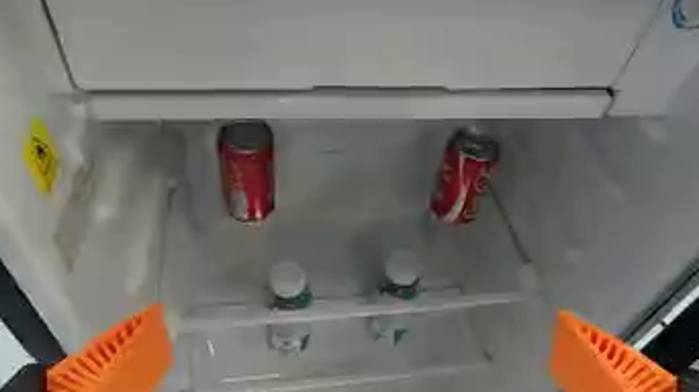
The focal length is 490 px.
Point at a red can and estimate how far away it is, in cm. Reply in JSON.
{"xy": [244, 172], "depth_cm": 48.4}
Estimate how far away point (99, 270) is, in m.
0.313
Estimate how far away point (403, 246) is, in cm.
73.8
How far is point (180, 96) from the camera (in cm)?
28.0
